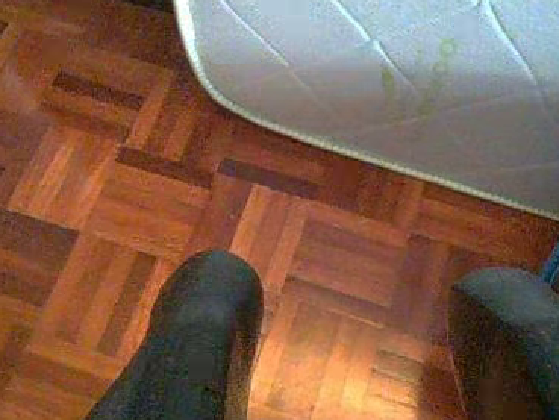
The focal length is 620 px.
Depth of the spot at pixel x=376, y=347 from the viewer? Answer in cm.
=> 66.2cm
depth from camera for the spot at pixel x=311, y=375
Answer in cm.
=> 65.8cm
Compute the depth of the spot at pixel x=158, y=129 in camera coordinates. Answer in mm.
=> 794mm
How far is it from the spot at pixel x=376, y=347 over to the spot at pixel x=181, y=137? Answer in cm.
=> 35.8cm
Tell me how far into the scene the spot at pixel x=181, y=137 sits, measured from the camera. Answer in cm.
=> 78.7cm
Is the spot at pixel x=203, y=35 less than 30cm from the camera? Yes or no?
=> No
